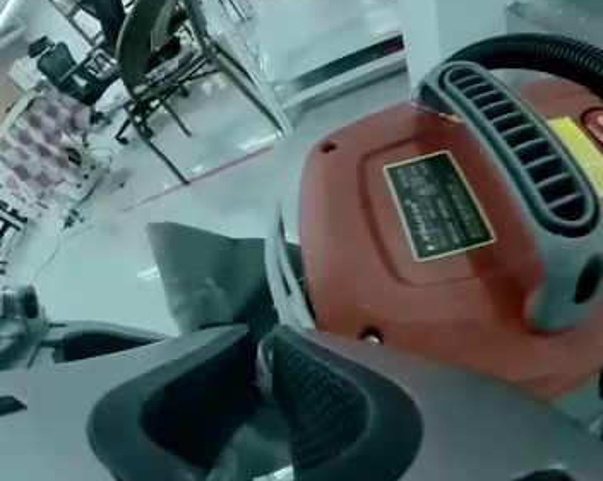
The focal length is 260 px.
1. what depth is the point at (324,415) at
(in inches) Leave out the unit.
3.2
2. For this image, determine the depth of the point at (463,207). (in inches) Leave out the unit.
4.6
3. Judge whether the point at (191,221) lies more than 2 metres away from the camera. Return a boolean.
False
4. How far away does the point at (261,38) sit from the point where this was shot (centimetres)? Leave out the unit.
96.4
